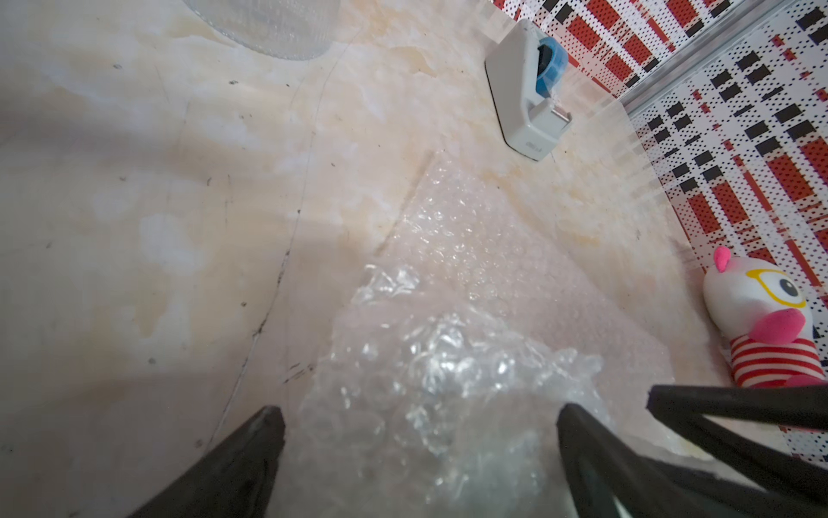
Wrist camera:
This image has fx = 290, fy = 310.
gripper tip distance to the tape dispenser - 27.0 cm
